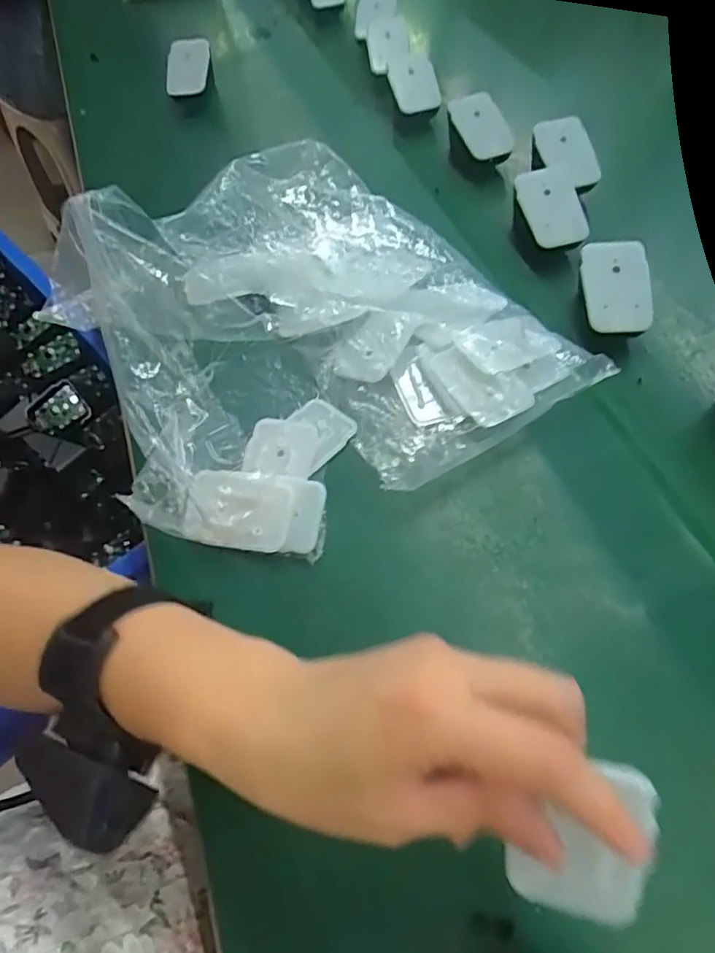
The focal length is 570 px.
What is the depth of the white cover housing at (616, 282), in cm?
39.0
